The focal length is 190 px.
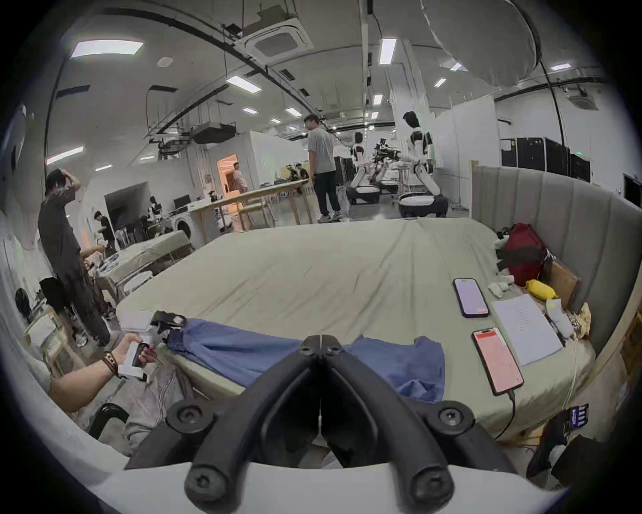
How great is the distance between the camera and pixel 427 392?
22.6cm

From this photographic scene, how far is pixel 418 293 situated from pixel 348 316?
215 millimetres

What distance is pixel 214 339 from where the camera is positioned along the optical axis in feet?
1.38

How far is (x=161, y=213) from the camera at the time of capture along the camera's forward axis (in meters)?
4.60

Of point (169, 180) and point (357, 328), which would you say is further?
point (169, 180)

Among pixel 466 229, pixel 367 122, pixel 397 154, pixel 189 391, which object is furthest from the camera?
pixel 367 122

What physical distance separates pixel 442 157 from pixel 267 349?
408.1cm

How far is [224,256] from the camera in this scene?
1067 millimetres

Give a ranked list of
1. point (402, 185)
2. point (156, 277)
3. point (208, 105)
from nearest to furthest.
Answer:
point (156, 277) < point (402, 185) < point (208, 105)

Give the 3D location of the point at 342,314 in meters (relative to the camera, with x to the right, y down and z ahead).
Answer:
(0.056, 0.148, 0.478)

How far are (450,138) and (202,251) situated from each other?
3920 millimetres

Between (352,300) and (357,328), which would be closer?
(357,328)

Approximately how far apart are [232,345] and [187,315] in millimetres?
302

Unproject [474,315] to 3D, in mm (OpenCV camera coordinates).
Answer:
(380, 146, 358)

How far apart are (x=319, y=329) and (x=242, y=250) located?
2.741ft

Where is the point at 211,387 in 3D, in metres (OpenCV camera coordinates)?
(-0.262, 0.312, 0.334)

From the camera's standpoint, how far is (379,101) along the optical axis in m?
5.29

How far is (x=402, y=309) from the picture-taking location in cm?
45.1

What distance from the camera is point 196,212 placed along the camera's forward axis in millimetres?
2477

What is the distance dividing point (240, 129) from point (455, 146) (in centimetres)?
835.4

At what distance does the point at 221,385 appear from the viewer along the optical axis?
315mm

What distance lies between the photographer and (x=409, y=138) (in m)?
2.03

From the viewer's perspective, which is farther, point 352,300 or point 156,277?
point 156,277
